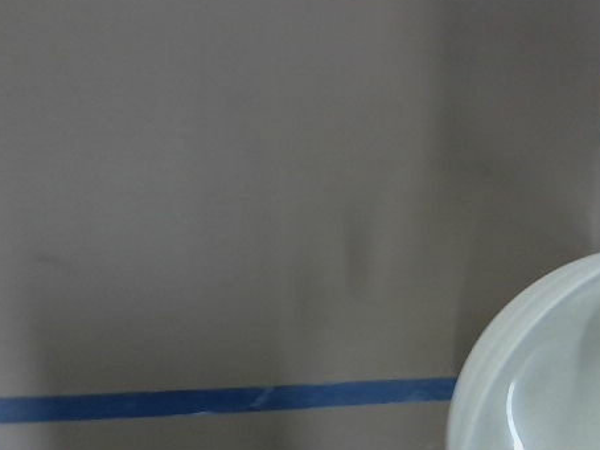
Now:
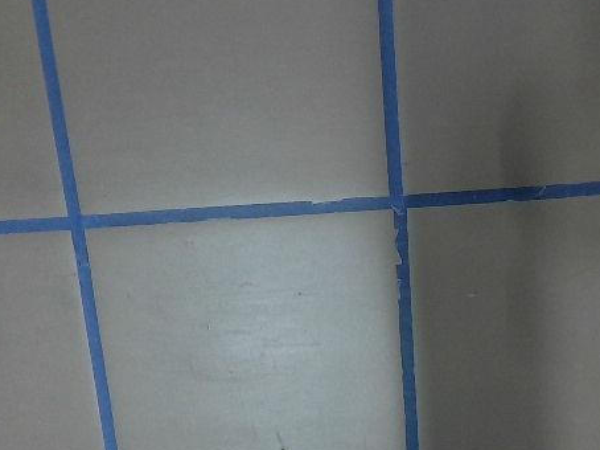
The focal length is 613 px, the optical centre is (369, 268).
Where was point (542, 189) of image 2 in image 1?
[265, 394]
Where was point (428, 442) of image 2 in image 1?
out of view
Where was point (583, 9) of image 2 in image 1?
[345, 73]
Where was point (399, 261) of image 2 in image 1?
out of view
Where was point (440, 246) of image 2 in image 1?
out of view
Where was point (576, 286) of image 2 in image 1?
out of view
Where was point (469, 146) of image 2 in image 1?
[121, 310]
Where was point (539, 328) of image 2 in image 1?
out of view
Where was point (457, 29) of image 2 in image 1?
[93, 83]
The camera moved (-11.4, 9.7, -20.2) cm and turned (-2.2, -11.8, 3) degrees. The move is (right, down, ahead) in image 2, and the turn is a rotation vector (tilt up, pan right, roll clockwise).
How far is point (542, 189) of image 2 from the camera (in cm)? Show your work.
Same point in image 1: (265, 394)
Lens distortion: small
Corrected for the turn = (265, 394) rotated by (2.2, 11.8, -3) degrees = (398, 370)
Shift in y = 370 − 189 = 181 px
Pixels from centre = 370 − 268 = 102 px
Depth = (focal length × move down − pixels from centre × move ahead) ÷ shift = (613 × 9.7 − 102 × (-20.2)) ÷ 181 = (5946.1 − (-2060.4)) ÷ 181 = 8006.5 ÷ 181 = 44.2 cm
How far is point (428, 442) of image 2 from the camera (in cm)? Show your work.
Same point in image 1: out of view, so can't triangulate
Depth ≈ 48.6 cm
